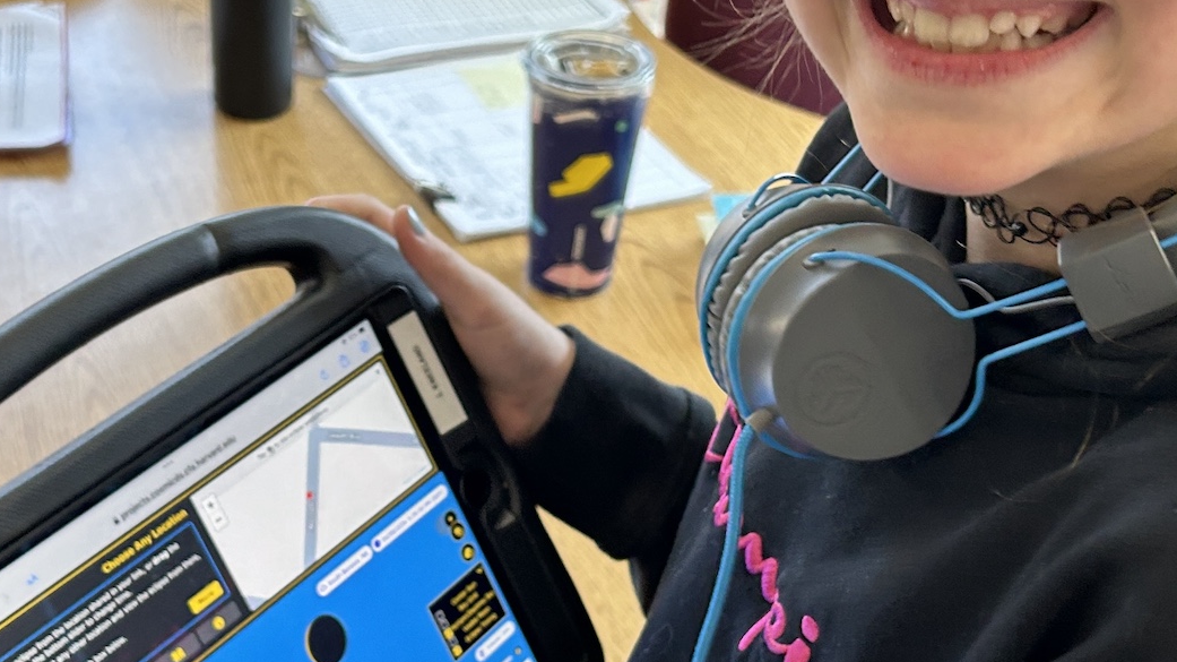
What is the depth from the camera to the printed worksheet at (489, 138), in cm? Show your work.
Edge pixels: (326, 81), (709, 189)
True size across the line of sight ≈ 33.1 cm
Size in pixels = √((709 - 326)² + (189 - 81)²) = 398 px
Focal length ≈ 1560 px
Depth = focal length · true size / size in pixels = 1560 · 33.1 / 398 = 129.7 cm
